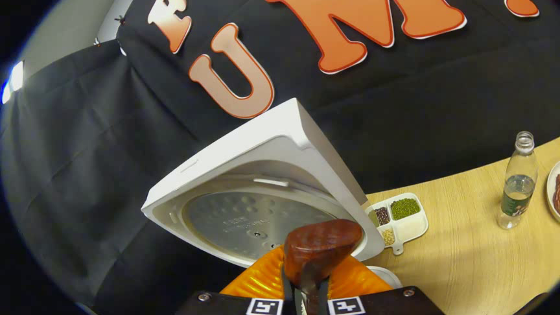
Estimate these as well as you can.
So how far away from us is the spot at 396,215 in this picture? 42.8cm.
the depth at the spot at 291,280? 9.2cm.
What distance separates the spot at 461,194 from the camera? 34.0cm.
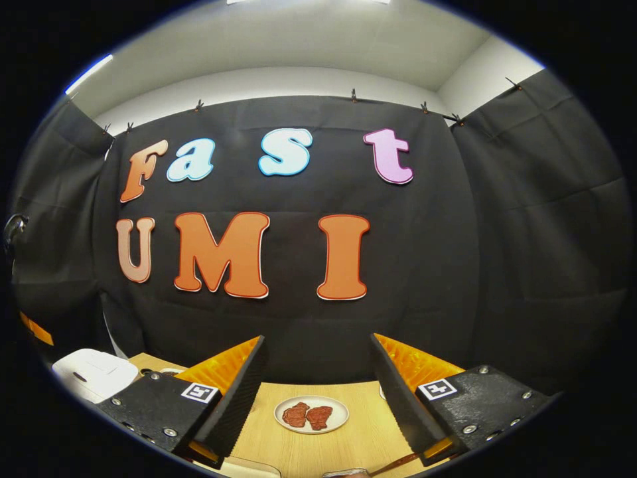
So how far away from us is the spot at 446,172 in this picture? 75.5cm.
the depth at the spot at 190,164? 66.5cm.
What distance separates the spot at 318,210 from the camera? 68.6cm.
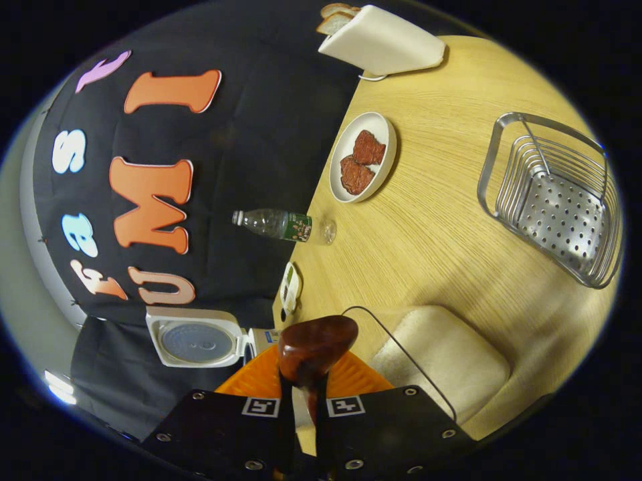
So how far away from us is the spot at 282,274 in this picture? 84.1cm.
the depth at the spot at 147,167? 43.3cm.
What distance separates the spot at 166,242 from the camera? 60.0cm.
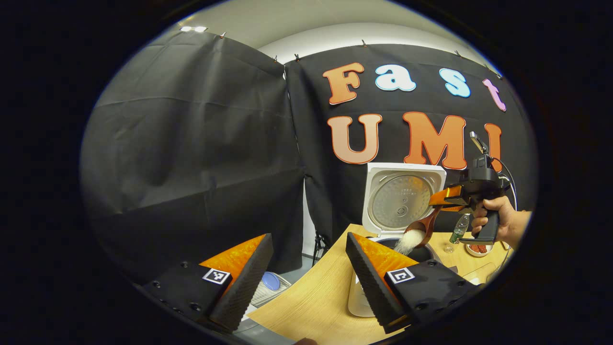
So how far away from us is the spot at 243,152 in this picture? 64.5cm.
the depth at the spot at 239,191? 61.4cm.
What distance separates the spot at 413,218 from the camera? 37.1cm.
